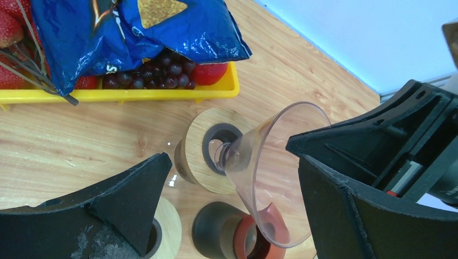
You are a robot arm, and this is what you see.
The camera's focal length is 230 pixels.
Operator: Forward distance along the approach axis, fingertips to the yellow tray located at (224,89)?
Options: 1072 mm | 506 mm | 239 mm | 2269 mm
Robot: 239 mm
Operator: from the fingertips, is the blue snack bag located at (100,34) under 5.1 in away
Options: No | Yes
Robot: No
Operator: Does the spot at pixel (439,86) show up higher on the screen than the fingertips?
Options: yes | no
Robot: yes
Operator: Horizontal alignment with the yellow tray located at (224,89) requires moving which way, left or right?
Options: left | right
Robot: left
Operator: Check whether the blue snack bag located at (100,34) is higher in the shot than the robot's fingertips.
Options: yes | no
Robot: yes
